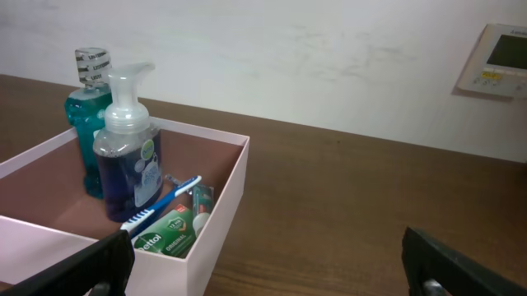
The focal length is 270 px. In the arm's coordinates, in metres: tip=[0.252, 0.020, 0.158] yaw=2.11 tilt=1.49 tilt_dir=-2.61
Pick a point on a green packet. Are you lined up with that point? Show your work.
Green packet: at (167, 238)
Spot straight below the gripper: below the picture
Offset right in the picture ≈ -0.076 m
Offset up in the picture ≈ 0.119 m
Picture right, in the arm's axes = (cos(yaw), sin(yaw)) = (cos(2.11), sin(2.11)) = (-0.513, 0.858)
Picture up, in the arm's axes = (-sin(yaw), cos(yaw)) = (-0.858, -0.513)
Move = offset right × picture right + offset up × picture up = -0.076 × (-0.513, 0.858) + 0.119 × (-0.858, -0.513) = (-0.063, -0.126) m
Goal = tip + move = (0.252, 0.020) + (-0.063, -0.126) = (0.189, -0.106) m
Distance to move = √((-0.063)² + (-0.126)²) = 0.141 m
Lined up (within 0.02 m)? 0.141 ≥ 0.02, so no
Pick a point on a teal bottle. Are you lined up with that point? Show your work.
Teal bottle: at (88, 101)
Spot straight below the gripper: below the picture
Offset right in the picture ≈ -0.176 m
Offset up in the picture ≈ 0.194 m
Picture right, in the arm's axes = (cos(yaw), sin(yaw)) = (cos(2.11), sin(2.11)) = (-0.513, 0.858)
Picture up, in the arm's axes = (-sin(yaw), cos(yaw)) = (-0.858, -0.513)
Move = offset right × picture right + offset up × picture up = -0.176 × (-0.513, 0.858) + 0.194 × (-0.858, -0.513) = (-0.076, -0.251) m
Goal = tip + move = (0.252, 0.020) + (-0.076, -0.251) = (0.176, -0.231) m
Distance to move = √((-0.076)² + (-0.251)²) = 0.262 m
Lined up (within 0.02 m)? 0.262 ≥ 0.02, so no
